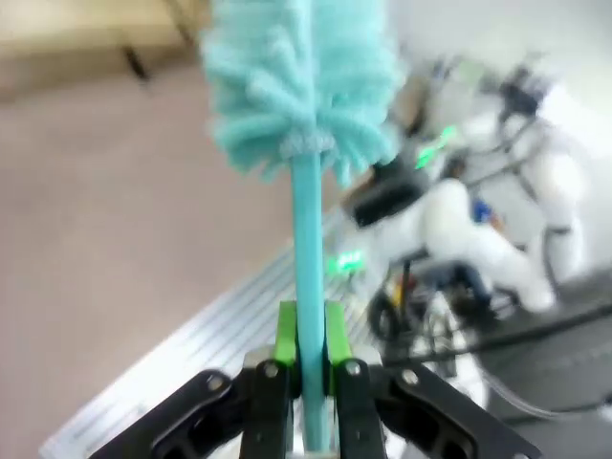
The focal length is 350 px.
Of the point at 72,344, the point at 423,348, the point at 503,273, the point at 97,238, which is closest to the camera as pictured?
the point at 72,344

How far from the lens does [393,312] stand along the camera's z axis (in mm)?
1118

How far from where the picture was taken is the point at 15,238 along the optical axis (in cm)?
34.2

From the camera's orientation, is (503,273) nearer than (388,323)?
Yes

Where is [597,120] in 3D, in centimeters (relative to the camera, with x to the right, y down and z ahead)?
(282.4, -110.3, 237.5)

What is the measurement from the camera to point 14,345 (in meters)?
0.300

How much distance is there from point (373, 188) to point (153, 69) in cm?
171.0

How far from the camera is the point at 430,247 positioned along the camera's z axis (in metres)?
0.819

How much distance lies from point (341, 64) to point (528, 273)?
87.1 centimetres

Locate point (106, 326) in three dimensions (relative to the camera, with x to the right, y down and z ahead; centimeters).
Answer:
(-26.7, 12.3, 40.1)

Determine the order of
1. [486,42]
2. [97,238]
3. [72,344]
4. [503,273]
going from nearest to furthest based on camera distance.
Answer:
[72,344], [97,238], [503,273], [486,42]

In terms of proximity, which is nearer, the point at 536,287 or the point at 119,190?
the point at 119,190

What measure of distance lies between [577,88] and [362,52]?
12.073 feet

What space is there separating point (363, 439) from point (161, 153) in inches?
23.16

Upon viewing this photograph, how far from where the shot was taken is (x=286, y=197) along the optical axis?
75.3 cm

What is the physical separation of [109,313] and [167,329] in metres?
0.090

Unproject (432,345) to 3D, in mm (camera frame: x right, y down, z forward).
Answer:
(416, 365, 1050)

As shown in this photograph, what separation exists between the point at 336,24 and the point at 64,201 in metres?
0.465

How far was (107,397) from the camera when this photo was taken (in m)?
0.370

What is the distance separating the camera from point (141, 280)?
46.2 cm

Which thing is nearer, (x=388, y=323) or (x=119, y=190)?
(x=119, y=190)

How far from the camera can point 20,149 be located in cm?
37.3

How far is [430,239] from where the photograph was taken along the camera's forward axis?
0.823 metres
